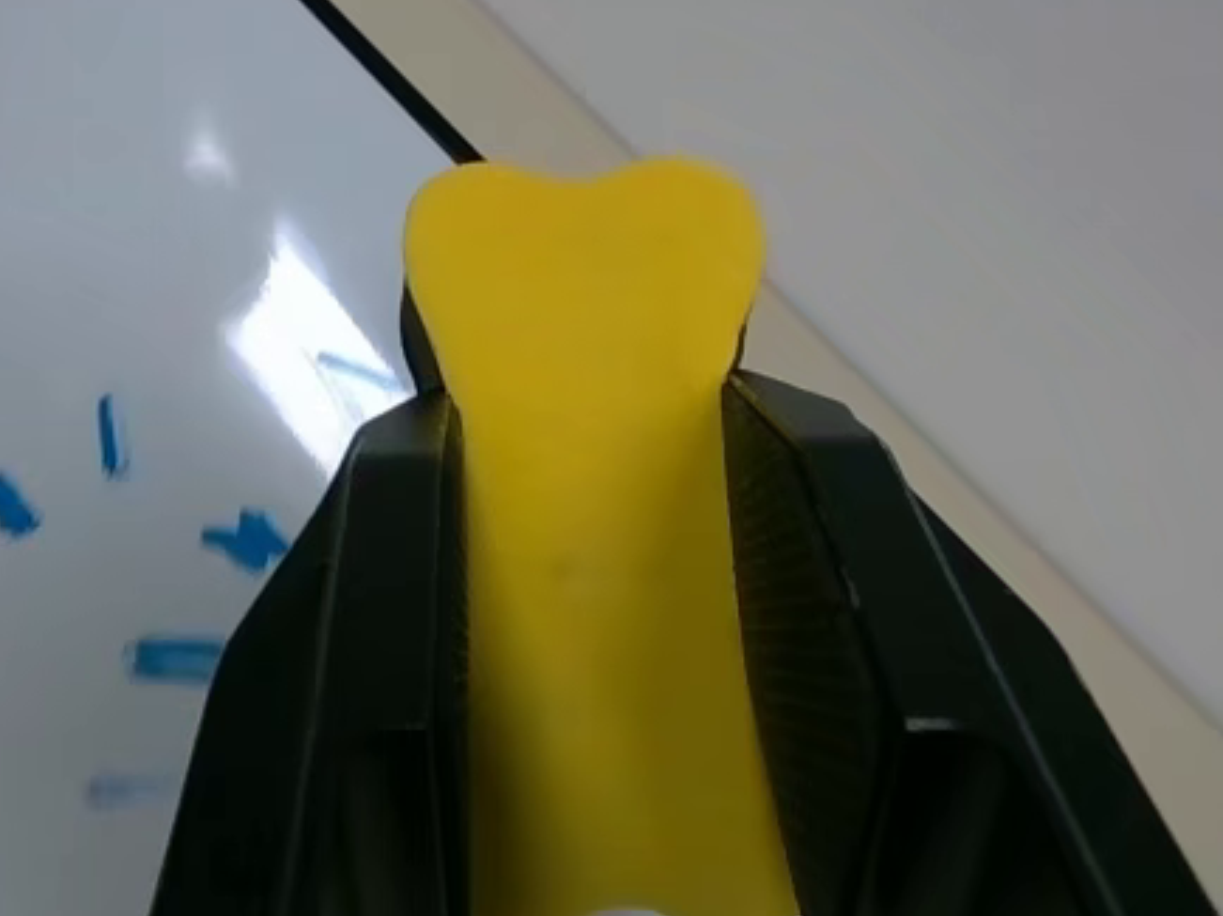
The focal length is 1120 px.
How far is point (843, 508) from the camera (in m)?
0.071
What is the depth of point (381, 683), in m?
0.062
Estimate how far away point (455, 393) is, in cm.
9.6
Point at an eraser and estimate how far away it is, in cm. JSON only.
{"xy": [598, 551], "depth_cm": 9.2}
